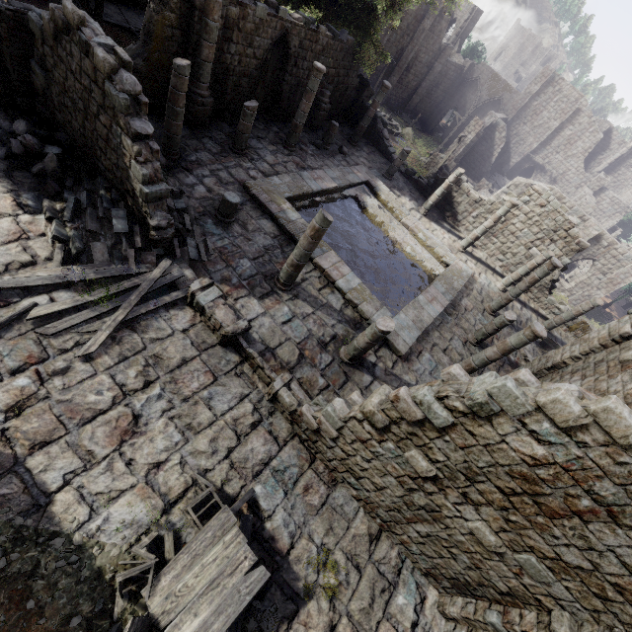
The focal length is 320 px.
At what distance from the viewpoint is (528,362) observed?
48.8 ft

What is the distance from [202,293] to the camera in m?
8.80

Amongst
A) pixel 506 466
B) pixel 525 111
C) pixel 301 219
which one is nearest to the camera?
pixel 506 466

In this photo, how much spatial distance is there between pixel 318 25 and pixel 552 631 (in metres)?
22.8

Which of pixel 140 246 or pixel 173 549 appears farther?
pixel 140 246

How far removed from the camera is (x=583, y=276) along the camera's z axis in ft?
95.9

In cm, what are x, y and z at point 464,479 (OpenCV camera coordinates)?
(274, 301, 582)

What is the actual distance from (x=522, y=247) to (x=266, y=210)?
1724cm

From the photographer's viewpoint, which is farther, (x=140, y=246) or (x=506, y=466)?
(x=140, y=246)

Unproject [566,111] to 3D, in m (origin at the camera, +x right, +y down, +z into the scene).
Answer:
(30.77, -25.19, 38.84)

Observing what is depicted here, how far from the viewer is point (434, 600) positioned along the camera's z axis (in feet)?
25.6

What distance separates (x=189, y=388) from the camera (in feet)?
26.1

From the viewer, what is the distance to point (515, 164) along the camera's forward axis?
43.9 m

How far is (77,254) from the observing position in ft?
27.1

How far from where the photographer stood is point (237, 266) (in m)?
10.8

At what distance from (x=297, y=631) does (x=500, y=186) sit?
153 feet

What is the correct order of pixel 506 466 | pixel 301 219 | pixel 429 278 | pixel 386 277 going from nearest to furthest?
pixel 506 466 < pixel 301 219 < pixel 386 277 < pixel 429 278

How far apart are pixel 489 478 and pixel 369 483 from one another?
3050mm

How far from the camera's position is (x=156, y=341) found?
820 centimetres

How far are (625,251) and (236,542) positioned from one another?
3592 cm

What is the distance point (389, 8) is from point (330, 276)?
15705 millimetres

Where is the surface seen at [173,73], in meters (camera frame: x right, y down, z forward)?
(-4.57, -7.76, 10.11)
